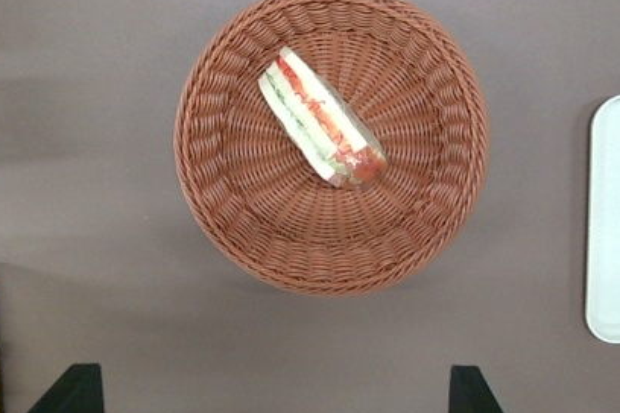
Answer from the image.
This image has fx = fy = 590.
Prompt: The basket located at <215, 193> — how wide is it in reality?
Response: About 29.3 cm, judging by the image.

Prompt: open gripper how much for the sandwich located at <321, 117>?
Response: Probably around 5.3 cm.

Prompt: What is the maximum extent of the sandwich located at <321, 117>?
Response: close to 13.7 cm

